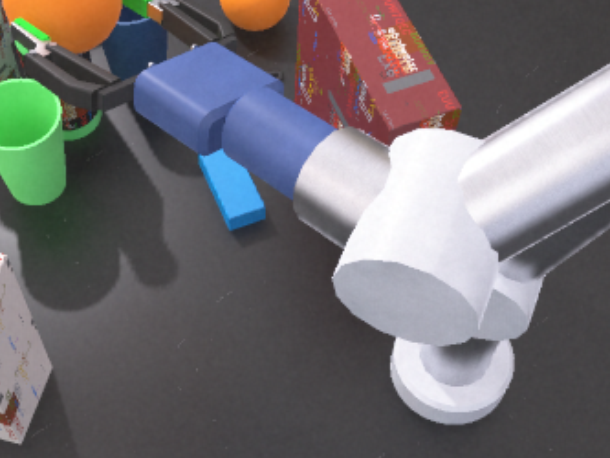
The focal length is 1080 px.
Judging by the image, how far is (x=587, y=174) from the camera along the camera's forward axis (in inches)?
20.59

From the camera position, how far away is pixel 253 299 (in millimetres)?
961

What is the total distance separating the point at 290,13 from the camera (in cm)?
113.6

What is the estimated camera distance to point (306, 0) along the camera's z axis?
86.8cm

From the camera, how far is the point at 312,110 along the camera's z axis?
0.952 meters

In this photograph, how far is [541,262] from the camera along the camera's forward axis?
27.48 inches

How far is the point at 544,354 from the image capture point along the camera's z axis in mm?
945
